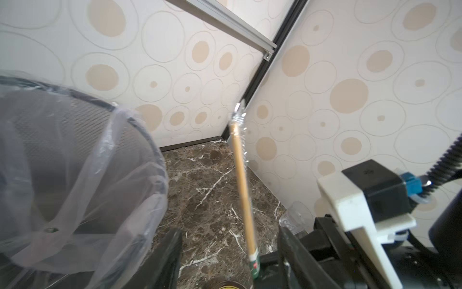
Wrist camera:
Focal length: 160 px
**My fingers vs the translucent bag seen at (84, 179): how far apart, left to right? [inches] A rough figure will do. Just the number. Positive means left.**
+7

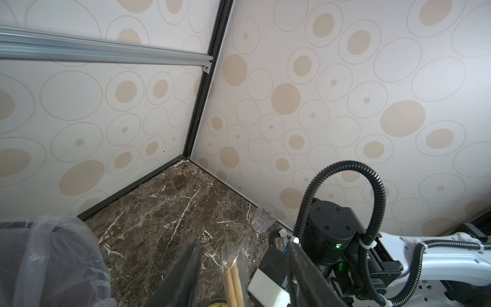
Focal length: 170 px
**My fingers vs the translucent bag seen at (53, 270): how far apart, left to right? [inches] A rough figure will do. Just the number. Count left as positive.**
+10

